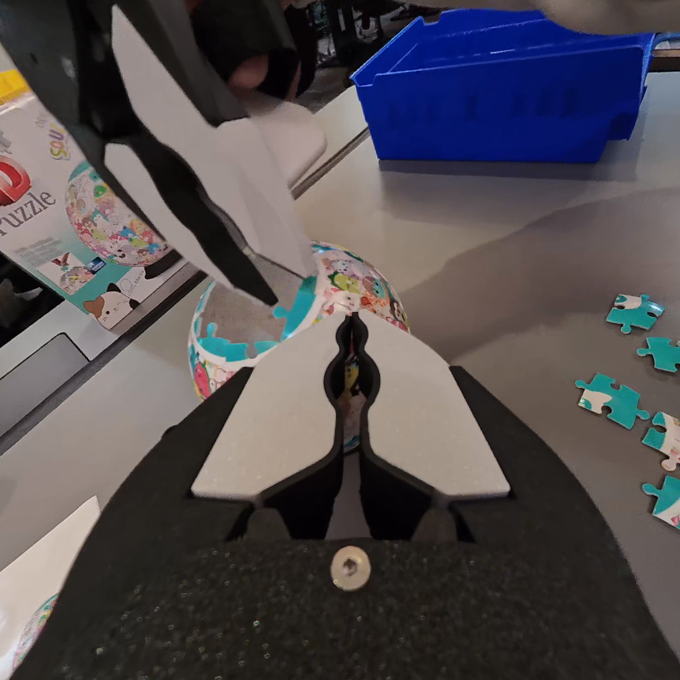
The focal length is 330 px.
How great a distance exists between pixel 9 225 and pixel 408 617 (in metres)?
0.415

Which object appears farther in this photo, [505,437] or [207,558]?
[505,437]

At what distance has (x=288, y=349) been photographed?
103mm

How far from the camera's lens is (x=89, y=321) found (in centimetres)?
41.8

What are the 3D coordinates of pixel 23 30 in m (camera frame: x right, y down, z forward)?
(-0.109, -0.106, 0.119)

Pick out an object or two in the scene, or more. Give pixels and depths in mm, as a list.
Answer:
- puzzle box (47, 222): 320 mm
- grey table (516, 243): 301 mm
- white sheet (31, 581): 241 mm
- blue bin (495, 115): 344 mm
- puzzle ball (345, 282): 158 mm

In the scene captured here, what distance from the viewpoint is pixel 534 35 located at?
1.379 feet

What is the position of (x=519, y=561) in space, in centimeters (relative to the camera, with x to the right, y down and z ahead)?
(2.9, 3.6, 5.2)

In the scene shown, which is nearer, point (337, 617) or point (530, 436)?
point (337, 617)

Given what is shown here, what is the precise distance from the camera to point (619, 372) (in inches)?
8.23

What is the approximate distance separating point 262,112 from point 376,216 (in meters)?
0.275

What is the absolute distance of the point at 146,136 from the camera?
0.443ft

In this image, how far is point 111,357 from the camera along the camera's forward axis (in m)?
0.365

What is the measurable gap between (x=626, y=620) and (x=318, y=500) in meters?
0.053

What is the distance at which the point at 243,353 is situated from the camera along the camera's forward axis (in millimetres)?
144

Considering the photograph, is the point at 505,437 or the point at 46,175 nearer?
the point at 505,437

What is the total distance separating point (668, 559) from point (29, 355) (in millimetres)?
591

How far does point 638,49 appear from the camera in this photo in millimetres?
251
